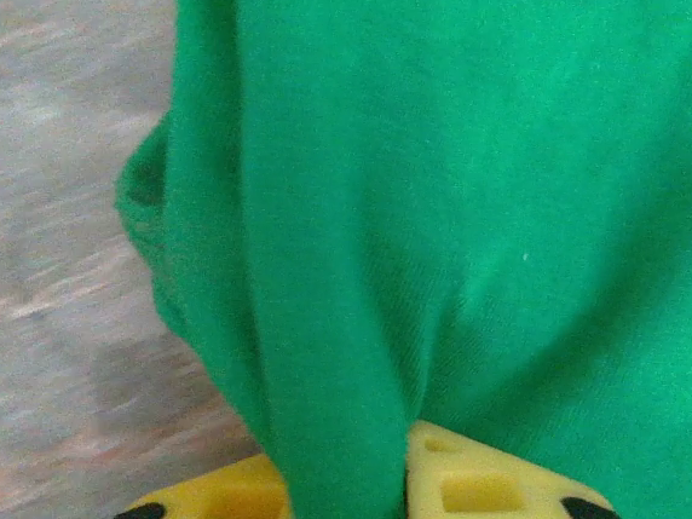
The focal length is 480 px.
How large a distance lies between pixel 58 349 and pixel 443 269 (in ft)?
0.229

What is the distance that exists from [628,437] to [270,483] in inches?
2.87

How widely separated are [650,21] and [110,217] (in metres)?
0.113

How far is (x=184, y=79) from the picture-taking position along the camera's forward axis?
0.264 feet

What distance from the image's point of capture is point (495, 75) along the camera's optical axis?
0.092 m

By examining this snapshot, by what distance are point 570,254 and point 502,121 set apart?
0.100ft

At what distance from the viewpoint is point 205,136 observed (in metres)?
0.080

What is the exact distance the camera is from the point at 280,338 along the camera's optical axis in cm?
7.4

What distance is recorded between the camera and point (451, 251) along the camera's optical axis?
0.087m

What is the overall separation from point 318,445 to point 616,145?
8.5cm

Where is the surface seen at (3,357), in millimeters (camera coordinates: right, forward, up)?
(-59, 82, -17)

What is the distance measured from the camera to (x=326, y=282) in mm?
77

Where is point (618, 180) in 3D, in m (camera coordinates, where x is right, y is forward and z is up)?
(0.058, 0.099, 0.017)

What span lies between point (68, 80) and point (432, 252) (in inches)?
2.70

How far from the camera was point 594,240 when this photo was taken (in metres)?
0.098

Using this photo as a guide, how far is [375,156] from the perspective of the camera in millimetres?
85

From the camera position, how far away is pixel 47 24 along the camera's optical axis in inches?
3.13

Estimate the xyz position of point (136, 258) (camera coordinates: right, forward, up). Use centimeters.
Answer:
(-3.7, 8.5, 0.0)
